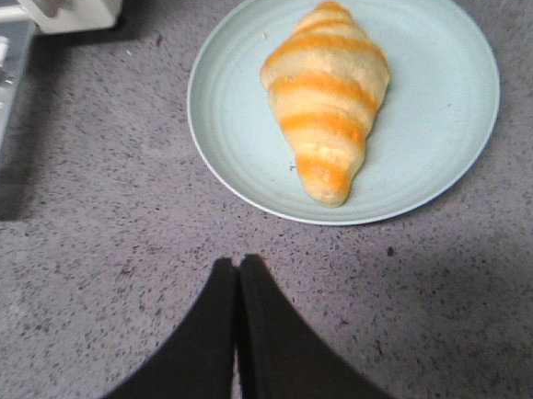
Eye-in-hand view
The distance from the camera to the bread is 27.5 centimeters.
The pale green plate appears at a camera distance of 28.4 centimeters.
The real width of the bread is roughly 7.7 centimeters.
